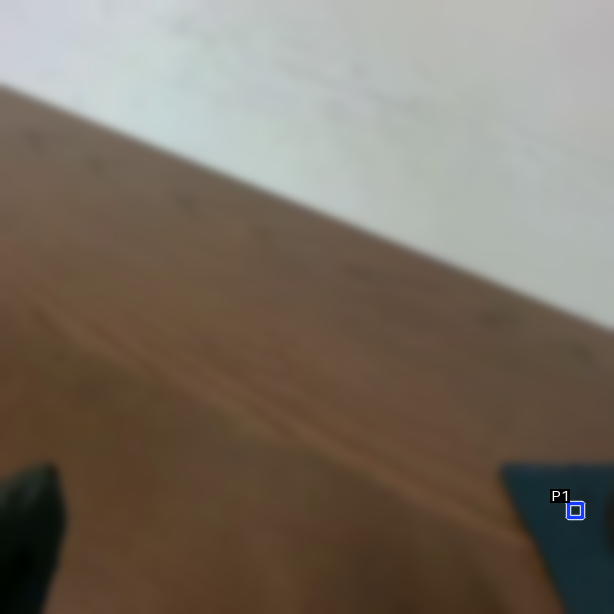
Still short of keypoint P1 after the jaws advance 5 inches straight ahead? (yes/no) yes
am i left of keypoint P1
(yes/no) yes
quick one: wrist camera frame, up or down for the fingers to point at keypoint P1 down
